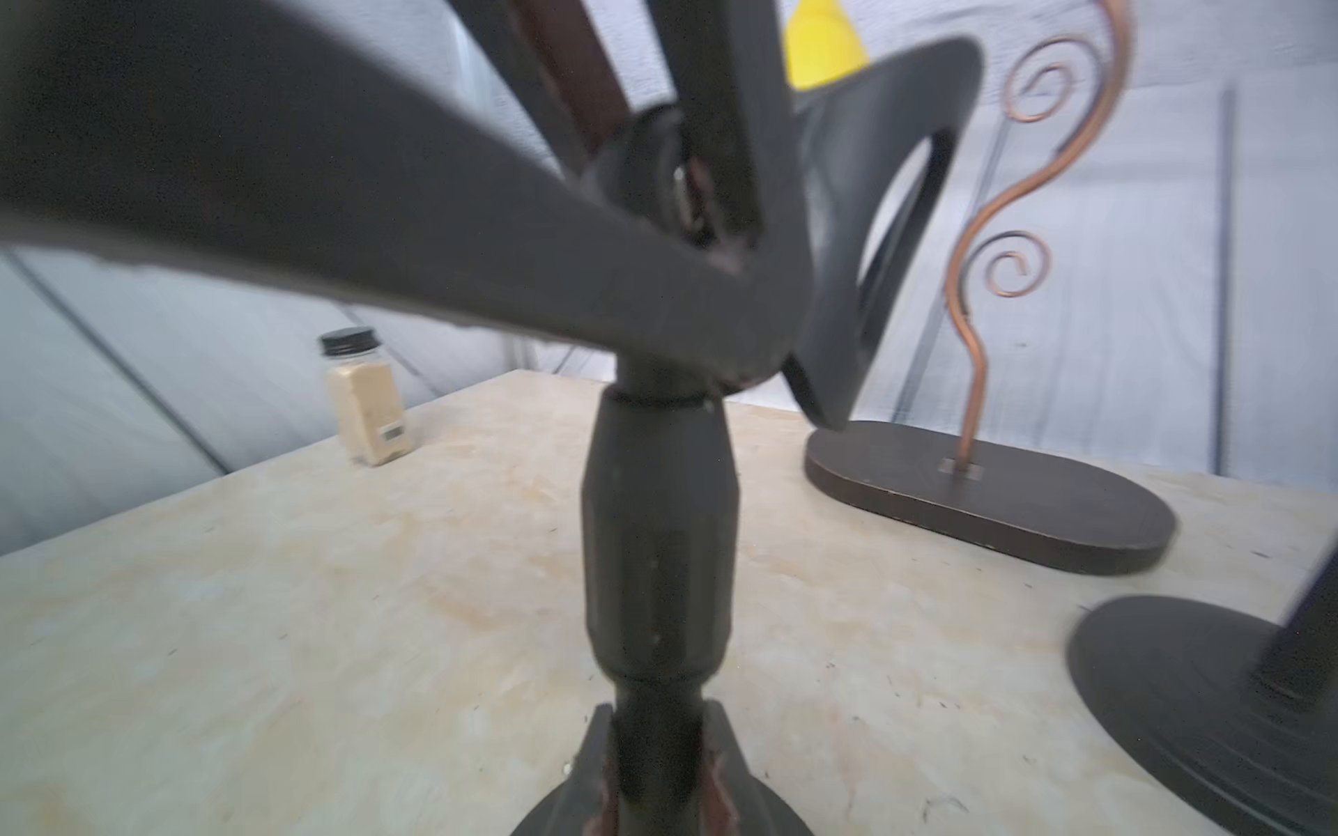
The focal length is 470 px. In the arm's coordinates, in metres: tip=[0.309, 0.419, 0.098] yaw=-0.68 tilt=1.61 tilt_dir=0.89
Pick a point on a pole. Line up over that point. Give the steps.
Pole: pixel (659, 565)
Going straight down, the gripper lands at: (664, 712)
Gap right in the picture ≈ 0.001 m
Gap up in the picture ≈ -0.012 m (measured parallel to the ground, though from here the point appears above the landing spot)
Picture right, in the arm's axes = (cos(yaw), sin(yaw)) = (cos(-0.68), sin(-0.68)) = (0.778, -0.629)
Picture up, in the arm's axes = (-sin(yaw), cos(yaw)) = (0.629, 0.778)
Move = gap right * picture right + gap up * picture up = 0.001 * (0.778, -0.629) + (-0.012) * (0.629, 0.778) = (-0.007, -0.010) m
Goal = tip + move = (0.309, 0.419) + (-0.007, -0.010) = (0.302, 0.409) m
Length of the move = sqrt((-0.007)^2 + (-0.010)^2) = 0.012 m
Lined up before moving (within 0.02 m)? 0.012 < 0.02, so yes
